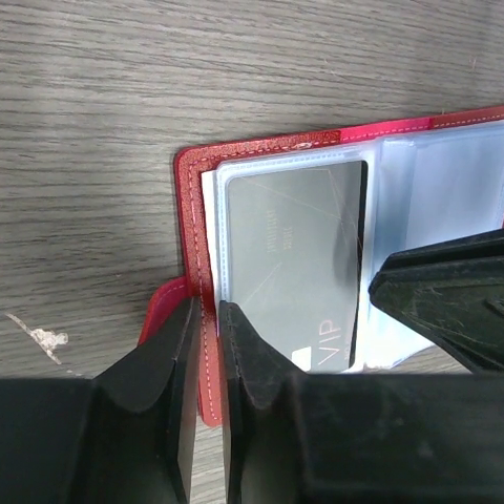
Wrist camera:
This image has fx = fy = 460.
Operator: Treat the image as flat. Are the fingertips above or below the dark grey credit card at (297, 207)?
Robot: below
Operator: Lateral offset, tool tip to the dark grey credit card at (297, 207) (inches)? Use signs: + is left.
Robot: -1.2
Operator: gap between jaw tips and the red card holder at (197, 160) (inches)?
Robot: 1.9
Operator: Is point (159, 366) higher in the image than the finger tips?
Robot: no
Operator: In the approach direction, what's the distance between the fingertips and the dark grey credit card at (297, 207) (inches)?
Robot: 1.1
